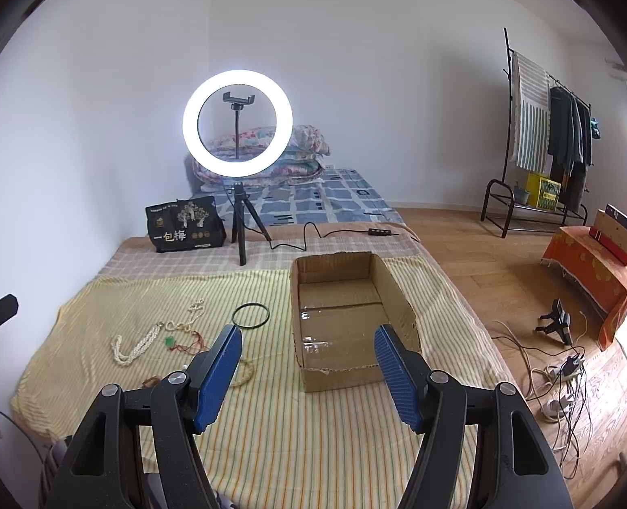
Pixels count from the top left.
(1) Report the depth value at the spot at pixel column 135, row 299.
Solution: 460 millimetres.
(2) I wonder if the spot at pixel column 385, row 233 is further away from the camera than the spot at pixel column 175, row 177. Write 1 for yes and 0 for no.
Solution: 0
(3) the depth at the spot at pixel column 354, row 193?
Solution: 1176 millimetres.
(4) distance from camera to the spot at pixel column 492, row 363?
Solution: 302 millimetres.
(5) What distance separates the spot at pixel column 302, row 465 from the camera?
Solution: 210 millimetres.
(6) Camera-to-spot at pixel column 384, row 470 range?
Solution: 195 millimetres.
(7) Determine the distance from the spot at pixel column 175, row 177 to the spot at pixel column 492, row 363.
Solution: 1385 millimetres.
